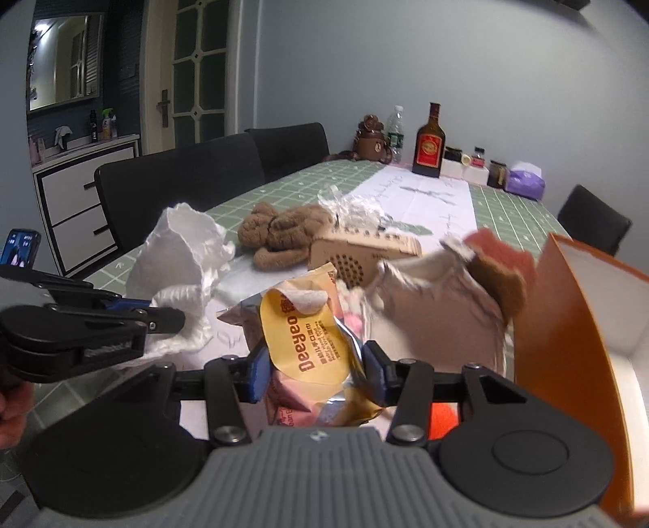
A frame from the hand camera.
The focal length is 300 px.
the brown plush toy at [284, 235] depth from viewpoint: 37.3 centimeters.
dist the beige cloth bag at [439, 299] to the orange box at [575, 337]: 11.5 centimeters.
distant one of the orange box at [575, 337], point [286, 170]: Point [286, 170].
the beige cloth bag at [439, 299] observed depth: 23.0 centimeters.
